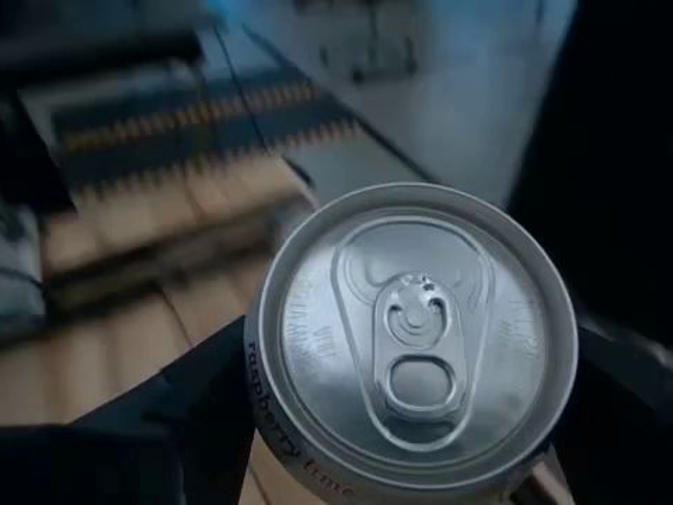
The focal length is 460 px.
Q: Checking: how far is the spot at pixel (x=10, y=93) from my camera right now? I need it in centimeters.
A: About 58.8 cm from the camera.
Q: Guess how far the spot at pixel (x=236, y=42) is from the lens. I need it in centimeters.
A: Looks like 320.7 cm.
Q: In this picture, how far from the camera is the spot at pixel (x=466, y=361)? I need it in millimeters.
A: I'd estimate 79 mm.
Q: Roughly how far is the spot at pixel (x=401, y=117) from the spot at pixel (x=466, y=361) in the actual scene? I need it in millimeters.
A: Estimated: 2509 mm.
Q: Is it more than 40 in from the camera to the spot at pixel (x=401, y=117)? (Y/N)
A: Y
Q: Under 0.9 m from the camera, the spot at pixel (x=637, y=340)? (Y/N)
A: N
